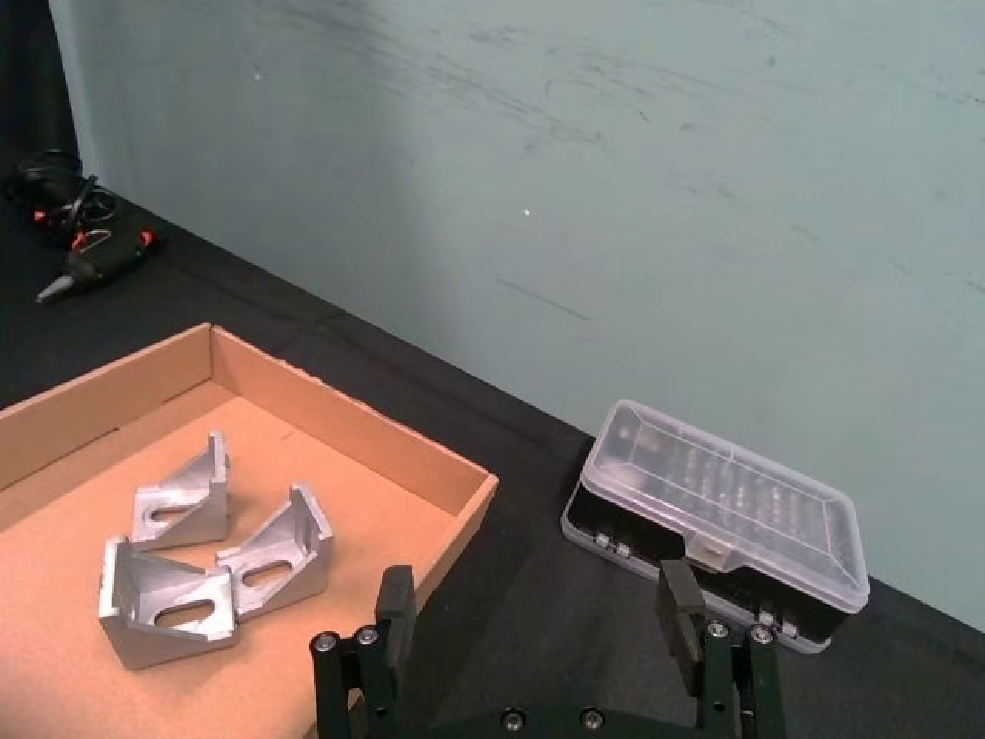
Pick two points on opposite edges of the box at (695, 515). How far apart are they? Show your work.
Real span ~ 15.1 cm
Endpoints: (586, 466), (866, 592)
Apparent span = sqrt((866 - 586)**2 + (592 - 466)**2) = 307 px
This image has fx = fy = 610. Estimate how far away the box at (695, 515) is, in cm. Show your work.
Depth = focal length * real span / apparent span = 610 * 15.1 / 307 = 30.0 cm
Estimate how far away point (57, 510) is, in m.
0.277
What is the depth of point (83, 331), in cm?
38.6
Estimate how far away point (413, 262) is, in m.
0.772
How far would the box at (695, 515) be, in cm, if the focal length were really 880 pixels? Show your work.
Depth = focal length * real span / apparent span = 880 * 15.1 / 307 = 43.3 cm
